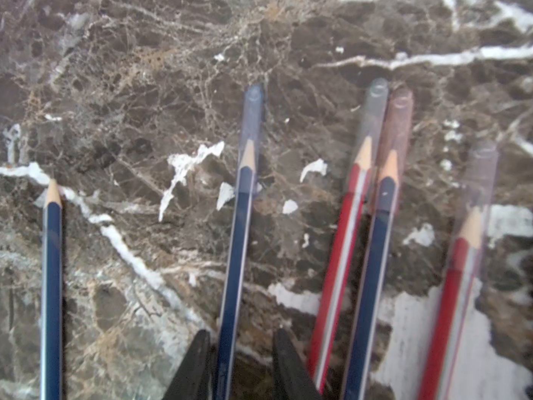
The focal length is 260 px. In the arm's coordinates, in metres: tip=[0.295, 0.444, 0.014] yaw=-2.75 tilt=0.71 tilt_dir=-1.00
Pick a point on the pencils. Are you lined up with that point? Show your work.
Pencils: at (236, 245)
Going straight down, the gripper lands at: (242, 341)
Error right in the picture ≈ -0.002 m
Error up in the picture ≈ 0.034 m
Picture right, in the arm's axes = (cos(yaw), sin(yaw)) = (cos(-2.75), sin(-2.75)) = (-0.924, -0.382)
Picture up, in the arm's axes = (-sin(yaw), cos(yaw)) = (0.382, -0.924)
Move = error right · picture right + error up · picture up = -0.002 · (-0.924, -0.382) + 0.034 · (0.382, -0.924) = (0.015, -0.031) m
New position = tip + move = (0.295, 0.444) + (0.015, -0.031) = (0.310, 0.413) m
Distance to move = √(0.015² + (-0.031)²) = 0.034 m
Lined up (within 0.02 m)? 0.034 ≥ 0.02, so no
